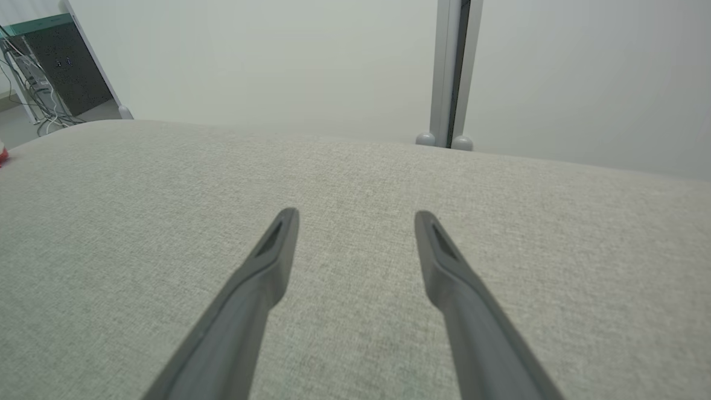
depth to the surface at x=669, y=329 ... 128 mm
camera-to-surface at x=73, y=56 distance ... 1610 mm
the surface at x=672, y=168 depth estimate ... 442 mm
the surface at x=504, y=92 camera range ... 485 mm
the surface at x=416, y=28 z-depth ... 482 mm
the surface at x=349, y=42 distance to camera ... 538 mm
